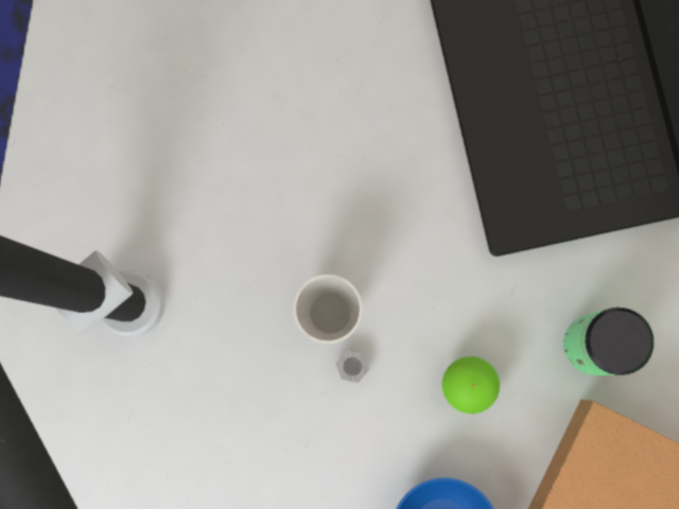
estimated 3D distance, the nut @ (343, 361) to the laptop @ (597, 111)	38.9 cm
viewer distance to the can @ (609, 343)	103.2 cm
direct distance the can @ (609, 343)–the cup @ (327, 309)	30.4 cm
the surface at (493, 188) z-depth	116.3 cm
